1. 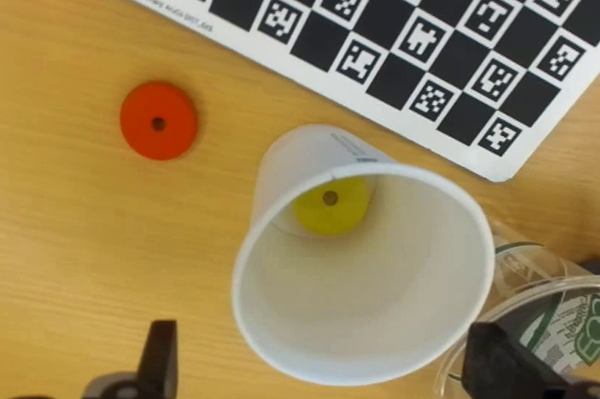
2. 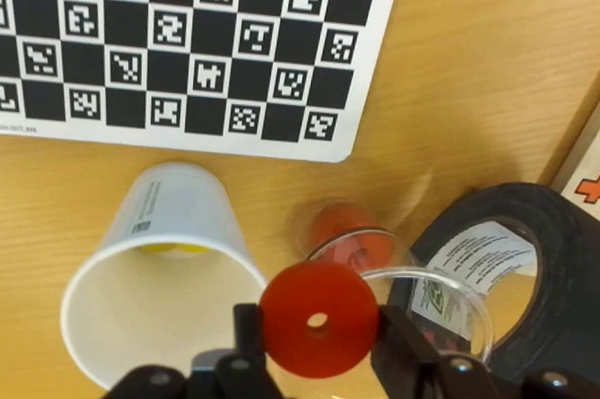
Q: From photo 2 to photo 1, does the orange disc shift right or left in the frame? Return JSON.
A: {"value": "left"}
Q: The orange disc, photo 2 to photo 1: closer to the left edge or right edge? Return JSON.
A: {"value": "left edge"}
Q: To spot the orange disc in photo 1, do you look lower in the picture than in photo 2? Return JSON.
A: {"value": "no"}
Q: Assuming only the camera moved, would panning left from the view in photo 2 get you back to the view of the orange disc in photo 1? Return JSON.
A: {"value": "no"}
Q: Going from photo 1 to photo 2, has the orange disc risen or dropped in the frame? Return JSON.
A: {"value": "dropped"}
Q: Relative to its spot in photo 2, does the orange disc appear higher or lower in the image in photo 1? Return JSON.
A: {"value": "higher"}
